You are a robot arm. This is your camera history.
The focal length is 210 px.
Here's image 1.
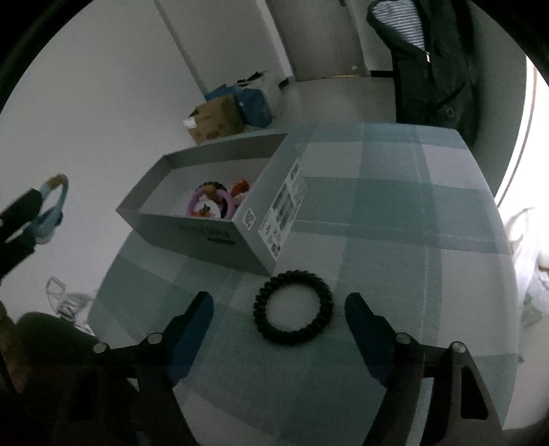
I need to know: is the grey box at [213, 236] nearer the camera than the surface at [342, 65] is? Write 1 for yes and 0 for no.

1

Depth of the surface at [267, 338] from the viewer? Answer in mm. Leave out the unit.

120

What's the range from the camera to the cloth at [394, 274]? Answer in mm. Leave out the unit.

124

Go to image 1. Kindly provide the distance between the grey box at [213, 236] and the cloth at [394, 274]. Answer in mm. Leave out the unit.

120

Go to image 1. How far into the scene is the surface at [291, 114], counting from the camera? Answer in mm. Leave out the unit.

1345

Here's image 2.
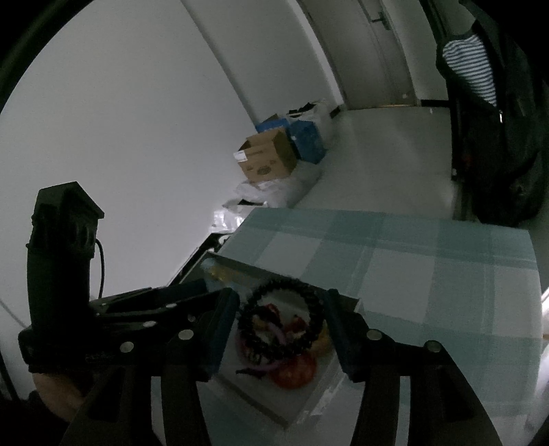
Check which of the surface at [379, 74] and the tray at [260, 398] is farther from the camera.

surface at [379, 74]

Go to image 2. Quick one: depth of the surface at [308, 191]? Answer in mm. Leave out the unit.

1127

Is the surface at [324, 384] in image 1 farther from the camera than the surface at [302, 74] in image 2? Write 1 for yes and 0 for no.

0

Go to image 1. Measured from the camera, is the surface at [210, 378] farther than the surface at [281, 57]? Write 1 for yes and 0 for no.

0

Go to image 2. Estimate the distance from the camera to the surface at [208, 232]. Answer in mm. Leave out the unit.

1101

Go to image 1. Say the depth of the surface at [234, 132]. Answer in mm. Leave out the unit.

1018

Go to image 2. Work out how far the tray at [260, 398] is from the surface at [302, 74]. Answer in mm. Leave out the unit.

2096

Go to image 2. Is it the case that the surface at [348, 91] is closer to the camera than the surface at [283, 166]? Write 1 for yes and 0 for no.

0

